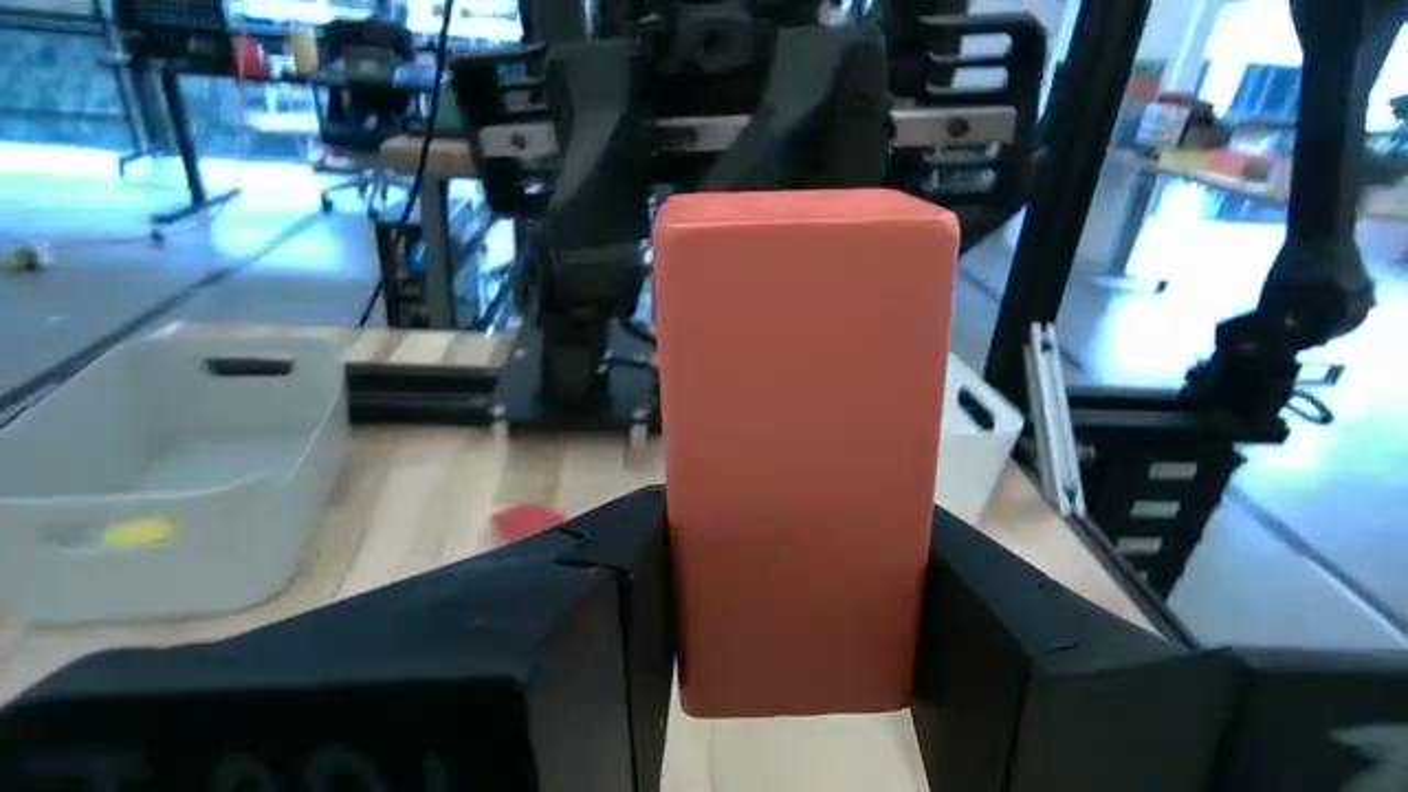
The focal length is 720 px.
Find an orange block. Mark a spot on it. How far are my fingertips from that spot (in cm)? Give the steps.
Where the fingertips would meet: at (777, 527), depth ≈ 11.0 cm
Orange block: at (804, 276), depth ≈ 7.2 cm
Ahead = object depth - fingertip depth = 7.2 - 11.0 = -3.8 cm
Right of the fingertips ≈ -0.1 cm
Down from the fingertips ≈ -3.2 cm
Total distance = sqrt(ahead^2 + right^2 + down^2) = sqrt((-3.8)^2 + (-0.1)^2 + (-3.2)^2) = 5.0 cm
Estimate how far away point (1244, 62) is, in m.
3.360
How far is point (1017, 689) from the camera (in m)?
0.063
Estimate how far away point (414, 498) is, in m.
0.484
